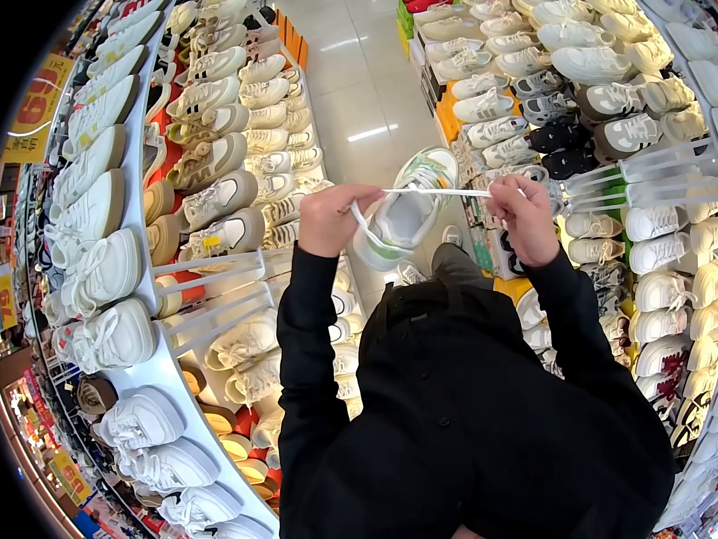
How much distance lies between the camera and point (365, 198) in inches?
12.98

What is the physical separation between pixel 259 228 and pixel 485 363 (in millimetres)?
509

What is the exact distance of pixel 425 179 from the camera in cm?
35.0

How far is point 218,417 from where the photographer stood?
1.757 ft

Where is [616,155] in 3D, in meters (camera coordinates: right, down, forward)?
(0.596, -0.299, 0.404)

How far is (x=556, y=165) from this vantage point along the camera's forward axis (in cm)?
69.4

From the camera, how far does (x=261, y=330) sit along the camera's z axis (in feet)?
1.834

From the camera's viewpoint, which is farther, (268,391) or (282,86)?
(282,86)

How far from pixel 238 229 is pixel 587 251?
3.377 feet

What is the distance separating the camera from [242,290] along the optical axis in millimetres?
626

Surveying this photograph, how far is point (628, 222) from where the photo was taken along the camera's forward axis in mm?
419

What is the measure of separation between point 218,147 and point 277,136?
36.6 centimetres

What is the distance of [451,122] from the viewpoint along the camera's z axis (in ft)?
3.426

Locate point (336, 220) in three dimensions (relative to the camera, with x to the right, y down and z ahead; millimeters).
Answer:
(-26, -55, 309)

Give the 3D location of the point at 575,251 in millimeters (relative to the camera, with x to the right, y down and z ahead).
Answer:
(727, -76, 735)

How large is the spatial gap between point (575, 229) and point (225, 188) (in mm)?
1033

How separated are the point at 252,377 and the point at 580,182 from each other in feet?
3.671

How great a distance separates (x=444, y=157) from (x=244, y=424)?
2.504 ft

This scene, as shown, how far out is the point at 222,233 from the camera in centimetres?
55.2
